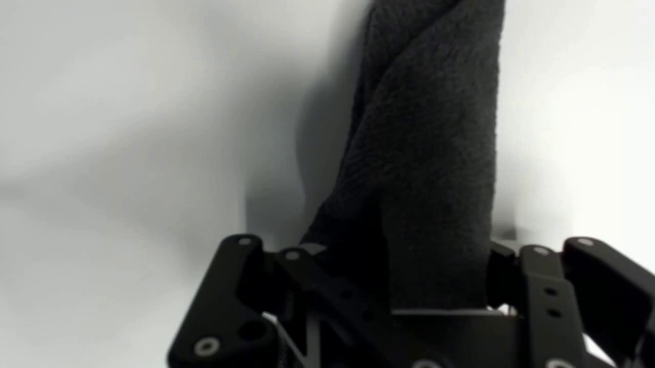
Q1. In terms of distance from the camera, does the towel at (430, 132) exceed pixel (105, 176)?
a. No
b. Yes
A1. a

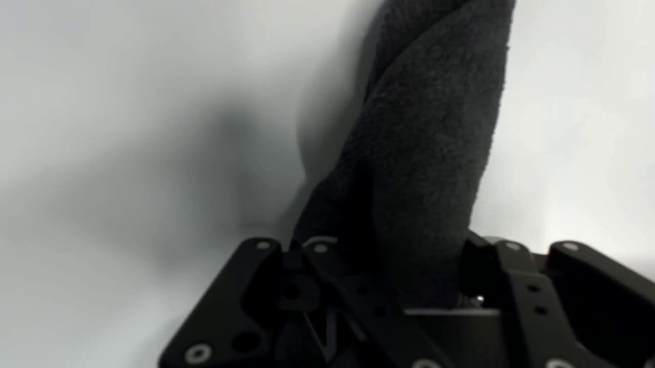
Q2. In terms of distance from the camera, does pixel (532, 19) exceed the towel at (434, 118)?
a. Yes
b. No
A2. a

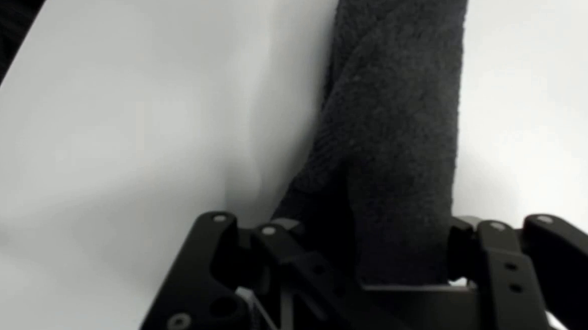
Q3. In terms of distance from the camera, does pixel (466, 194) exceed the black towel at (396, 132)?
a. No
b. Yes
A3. b

